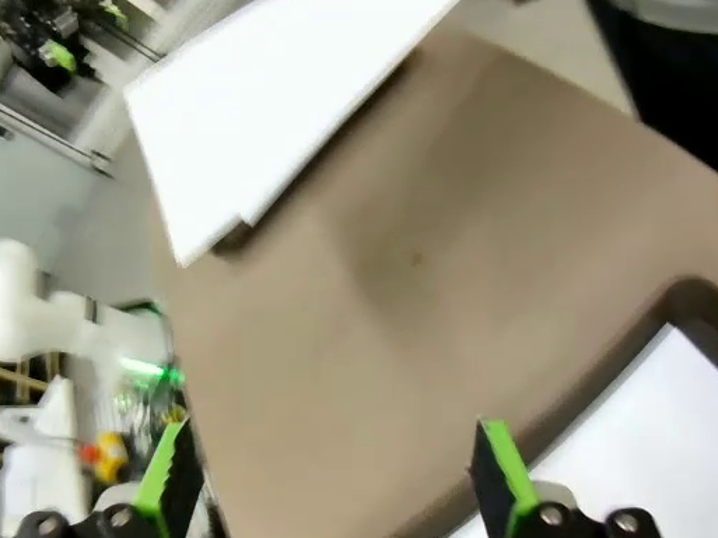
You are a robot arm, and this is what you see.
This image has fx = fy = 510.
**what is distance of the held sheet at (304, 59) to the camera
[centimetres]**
The depth is 32.2 centimetres.

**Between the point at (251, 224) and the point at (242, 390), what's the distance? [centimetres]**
That's roughly 23.4 centimetres.

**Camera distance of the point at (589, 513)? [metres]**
About 0.299 metres from the camera.

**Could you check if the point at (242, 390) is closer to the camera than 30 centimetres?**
no

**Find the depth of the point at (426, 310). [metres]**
Roughly 0.461 metres from the viewpoint.

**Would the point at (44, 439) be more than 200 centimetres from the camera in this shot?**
no

